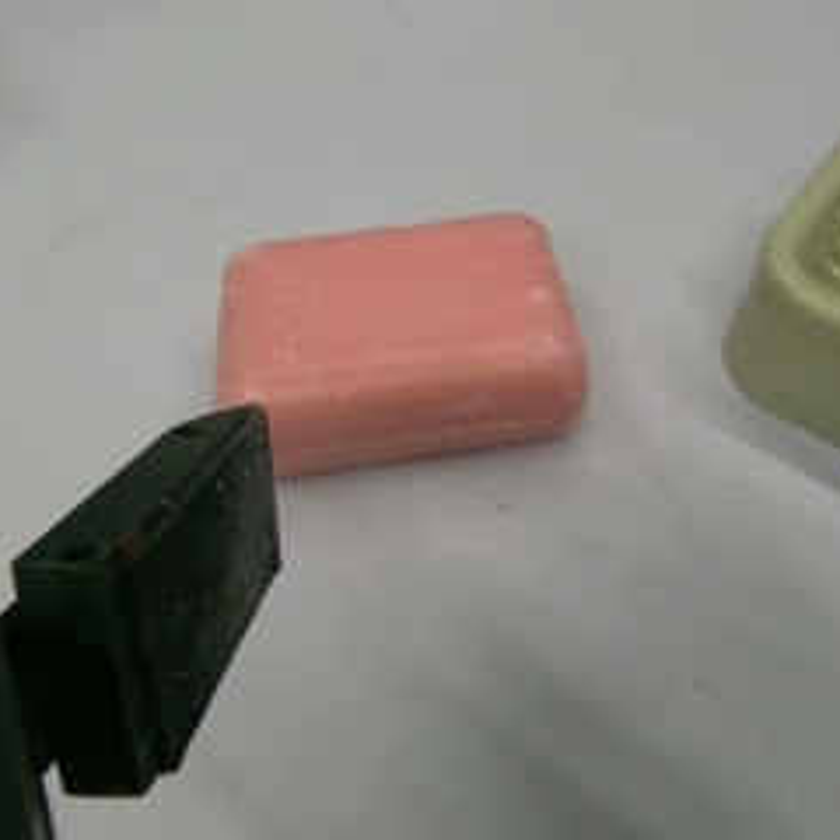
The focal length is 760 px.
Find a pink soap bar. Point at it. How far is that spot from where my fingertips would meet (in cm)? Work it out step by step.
Where the fingertips would meet: at (570, 463), depth ~ 11.2 cm
Pink soap bar: at (400, 344), depth ~ 15.7 cm
Ahead = object depth - fingertip depth = 15.7 - 11.2 = 4.5 cm
Right of the fingertips ~ -3.1 cm
Down from the fingertips ~ -2.2 cm
Straight-line distance = sqrt(ahead**2 + right**2 + down**2) = sqrt(4.5**2 + (-3.1)**2 + (-2.2)**2) = 5.9 cm
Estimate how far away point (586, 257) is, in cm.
21.1
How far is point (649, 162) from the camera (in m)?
0.235
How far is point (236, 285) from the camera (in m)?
0.167
